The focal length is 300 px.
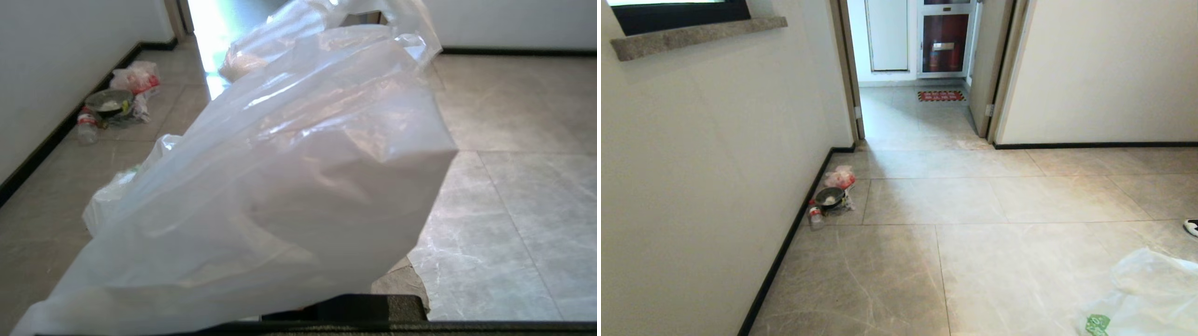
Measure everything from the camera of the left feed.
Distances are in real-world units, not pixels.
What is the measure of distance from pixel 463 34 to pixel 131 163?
1.670 meters

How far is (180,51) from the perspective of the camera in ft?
5.505

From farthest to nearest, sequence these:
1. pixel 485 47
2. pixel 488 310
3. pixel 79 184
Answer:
1. pixel 485 47
2. pixel 79 184
3. pixel 488 310

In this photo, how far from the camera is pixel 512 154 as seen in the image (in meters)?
1.086

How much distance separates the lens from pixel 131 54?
1592 millimetres

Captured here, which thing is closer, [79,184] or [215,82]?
[79,184]

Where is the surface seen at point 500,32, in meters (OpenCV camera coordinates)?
(1.028, -0.694, 1.547)

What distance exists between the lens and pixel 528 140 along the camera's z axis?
1.137m

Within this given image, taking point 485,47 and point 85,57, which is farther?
point 485,47

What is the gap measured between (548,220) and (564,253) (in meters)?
0.103

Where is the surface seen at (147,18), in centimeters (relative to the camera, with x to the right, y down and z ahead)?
(-81.7, -79.3, 159.5)

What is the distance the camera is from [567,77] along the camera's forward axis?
4.786 ft

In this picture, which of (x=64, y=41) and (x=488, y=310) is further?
(x=64, y=41)

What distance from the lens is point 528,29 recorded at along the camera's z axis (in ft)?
5.010

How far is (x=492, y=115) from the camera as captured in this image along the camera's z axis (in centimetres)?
124.9

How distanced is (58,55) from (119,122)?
32.5 centimetres

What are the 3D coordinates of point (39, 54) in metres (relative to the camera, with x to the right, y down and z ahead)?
(-0.932, -0.400, 1.065)

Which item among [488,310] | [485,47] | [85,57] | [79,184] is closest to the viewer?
[488,310]

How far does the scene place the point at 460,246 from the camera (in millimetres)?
827

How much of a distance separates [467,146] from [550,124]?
413 millimetres

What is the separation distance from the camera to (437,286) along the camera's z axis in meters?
0.752

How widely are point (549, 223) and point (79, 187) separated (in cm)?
146.1

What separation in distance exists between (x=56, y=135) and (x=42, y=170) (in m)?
0.171
